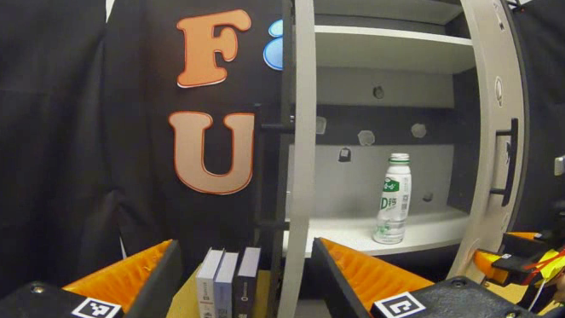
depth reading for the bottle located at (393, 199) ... 486 mm
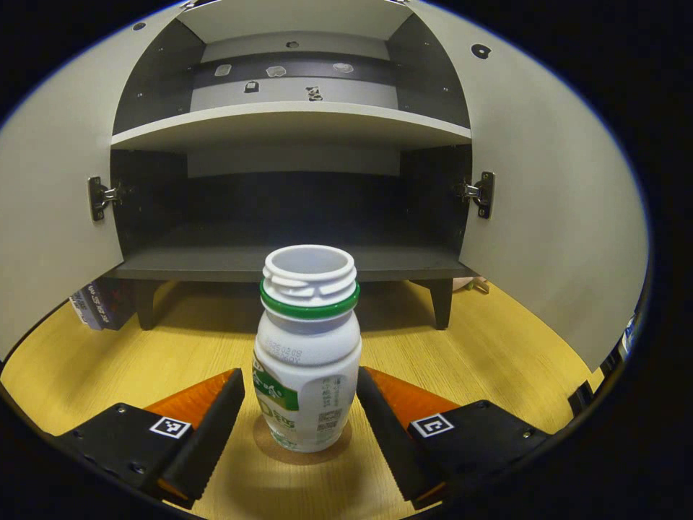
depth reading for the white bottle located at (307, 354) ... 81 mm
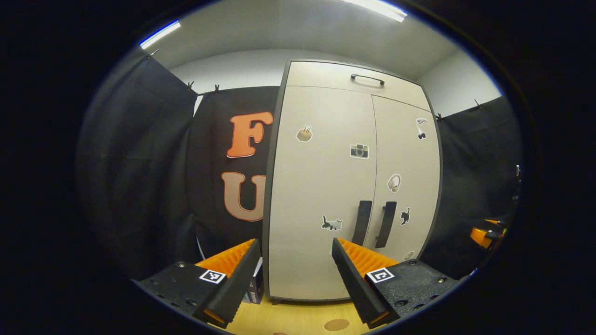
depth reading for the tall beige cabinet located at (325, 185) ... 328 mm
